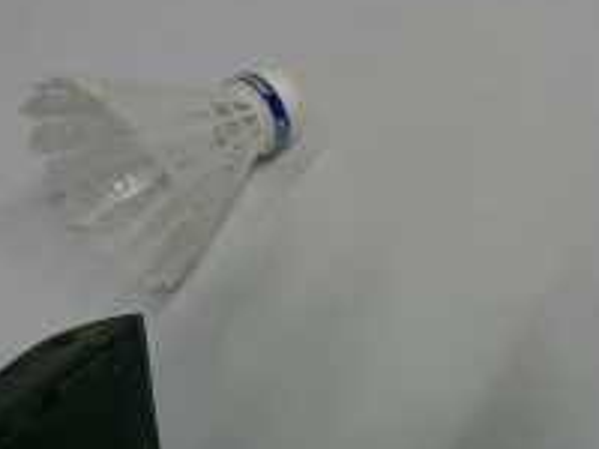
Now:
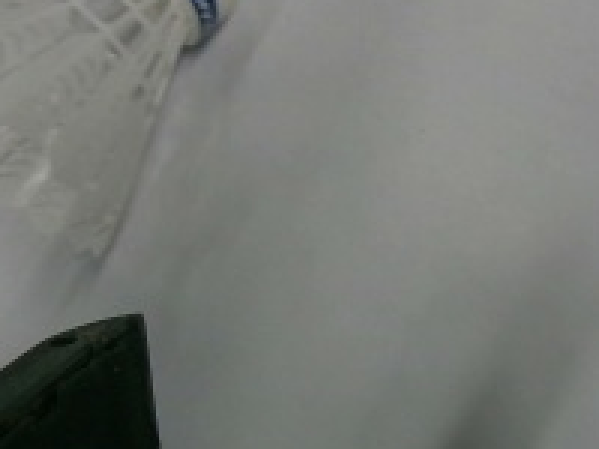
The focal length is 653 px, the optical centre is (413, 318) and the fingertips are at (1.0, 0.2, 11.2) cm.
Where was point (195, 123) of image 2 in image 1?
[259, 211]
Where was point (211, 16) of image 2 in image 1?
[284, 134]
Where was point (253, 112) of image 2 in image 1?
[304, 207]
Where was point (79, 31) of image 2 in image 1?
[193, 122]
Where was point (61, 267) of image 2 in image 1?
[132, 301]
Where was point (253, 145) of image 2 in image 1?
[302, 229]
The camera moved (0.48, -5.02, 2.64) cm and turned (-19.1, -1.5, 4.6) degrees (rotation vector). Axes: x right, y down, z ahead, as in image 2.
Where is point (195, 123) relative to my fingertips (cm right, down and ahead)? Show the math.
Same point in image 1: (259, 211)
Lens distortion: small
Without the rotation = (259, 211) rotated by (19.1, 1.5, -4.6) degrees = (242, -19)
Disparity in y = -19 − 123 = -142 px
Pixels from centre = -19 − 318 = -337 px
Depth = (focal length × move down − pixels from centre × move ahead) / disparity = (653 × (-5.02) − (-337) × 2.64) / (-142) = (-3278.06 − (-889.68)) / (-142) = -2388.38 / (-142) = 16.8 cm
Right of the camera = (x − centre x) × depth / focal length = (195 − 413) × 16.8 / 653 = -5.6 cm
Down from the camera = (y − centre y) × depth / focal length = (123 − 318) × 16.8 / 653 = -5.0 cm
From the fingertips = (right, down, depth) − fingertips = (-5.6, -5.0, 16.8) − (1.0, 0.2, 11.2) = (-6.6, -5.2, 5.6) cm
Between the fingers? no
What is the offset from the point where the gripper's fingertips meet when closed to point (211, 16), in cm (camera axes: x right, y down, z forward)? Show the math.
Same point in image 1: (284, 134)
Lens distortion: small
Without the rotation = (284, 134) rotated by (19.1, 1.5, -4.6) degrees = (255, -121)
Disparity in y = -121 − 16 = -137 px
Pixels from centre = -121 − 318 = -439 px
Depth = (focal length × move down − pixels from centre × move ahead) / disparity = (653 × (-5.02) − (-439) × 2.64) / (-137) = (-3278.06 − (-1158.96)) / (-137) = -2119.1 / (-137) = 15.5 cm
Right of the camera = (x − centre x) × depth / focal length = (211 − 413) × 15.5 / 653 = -4.8 cm
Down from the camera = (y − centre y) × depth / focal length = (16 − 318) × 15.5 / 653 = -7.2 cm
From the fingertips = (right, down, depth) − fingertips = (-4.8, -7.2, 15.5) − (1.0, 0.2, 11.2) = (-5.8, -7.4, 4.3) cm
Between the fingers? no
